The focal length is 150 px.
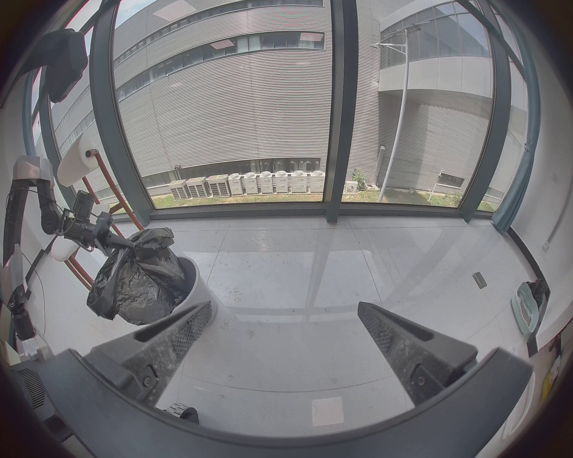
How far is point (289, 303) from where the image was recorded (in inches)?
23.56

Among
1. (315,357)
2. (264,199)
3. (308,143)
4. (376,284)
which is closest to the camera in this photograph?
(315,357)

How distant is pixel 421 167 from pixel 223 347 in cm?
154.1

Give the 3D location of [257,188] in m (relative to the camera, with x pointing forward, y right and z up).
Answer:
(0.998, -0.191, 0.271)

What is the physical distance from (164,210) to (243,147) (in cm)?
84.9

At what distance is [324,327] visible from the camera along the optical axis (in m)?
0.515

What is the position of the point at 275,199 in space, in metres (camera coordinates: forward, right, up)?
(1.049, -0.072, 0.204)

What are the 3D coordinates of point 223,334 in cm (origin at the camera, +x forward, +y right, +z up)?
(50.4, -24.0, -40.1)

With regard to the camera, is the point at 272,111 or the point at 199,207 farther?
the point at 199,207

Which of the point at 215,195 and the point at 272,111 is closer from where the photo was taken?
the point at 272,111

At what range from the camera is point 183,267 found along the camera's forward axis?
46.0cm

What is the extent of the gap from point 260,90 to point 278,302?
1.017 m

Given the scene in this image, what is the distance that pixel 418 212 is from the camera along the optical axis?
38.26 inches

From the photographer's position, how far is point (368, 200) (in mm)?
1037

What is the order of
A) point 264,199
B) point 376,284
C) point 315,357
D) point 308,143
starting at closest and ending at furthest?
1. point 315,357
2. point 376,284
3. point 308,143
4. point 264,199

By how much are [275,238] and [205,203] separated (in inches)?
24.30

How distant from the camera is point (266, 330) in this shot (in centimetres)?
51.8

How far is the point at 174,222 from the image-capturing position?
1.036 metres

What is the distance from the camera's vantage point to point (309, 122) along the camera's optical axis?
0.738 metres

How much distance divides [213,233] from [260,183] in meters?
0.437

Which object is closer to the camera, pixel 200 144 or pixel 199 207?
pixel 200 144

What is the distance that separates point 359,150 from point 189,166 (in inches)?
42.76

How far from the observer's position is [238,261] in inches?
30.13
